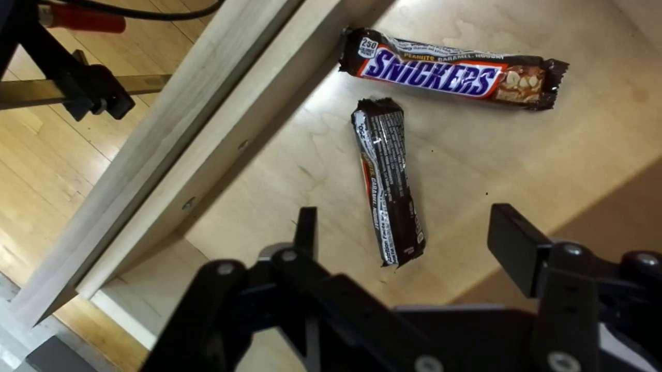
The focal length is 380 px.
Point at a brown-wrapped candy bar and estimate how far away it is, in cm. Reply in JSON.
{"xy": [513, 79], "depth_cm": 22.1}
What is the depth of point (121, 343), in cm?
136.0
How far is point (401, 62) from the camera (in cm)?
22.4
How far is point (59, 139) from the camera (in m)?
1.16
